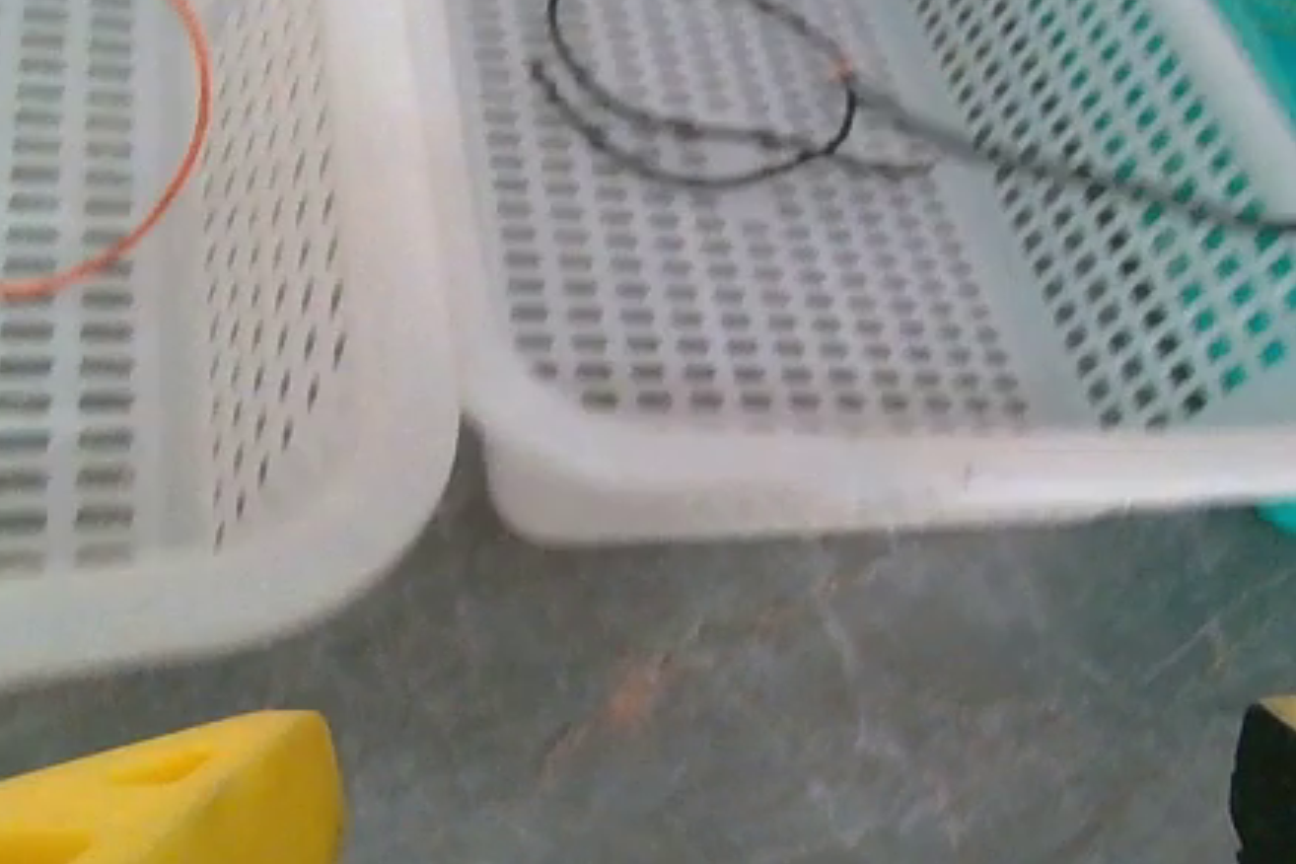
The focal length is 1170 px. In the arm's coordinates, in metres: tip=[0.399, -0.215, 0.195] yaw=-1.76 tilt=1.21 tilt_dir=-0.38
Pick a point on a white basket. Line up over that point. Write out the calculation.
White basket: at (824, 347)
Where the gripper would land: below the image
Gap right in the image ≈ 0.091 m
Gap up in the image ≈ 0.199 m
Image right, in the arm's axes = (cos(yaw), sin(yaw)) = (cos(-1.76), sin(-1.76)) = (-0.188, -0.982)
Image up, in the arm's axes = (-sin(yaw), cos(yaw)) = (0.982, -0.188)
Move = gap right · image right + gap up · image up = 0.091 · (-0.188, -0.982) + 0.199 · (0.982, -0.188) = (0.178, -0.127) m
Target = tip + move = (0.399, -0.215) + (0.178, -0.127) = (0.577, -0.342) m
Length of the move = √(0.178² + (-0.127)²) = 0.219 m
Already lined up (within 0.02 m)? 0.219 ≥ 0.02, so no
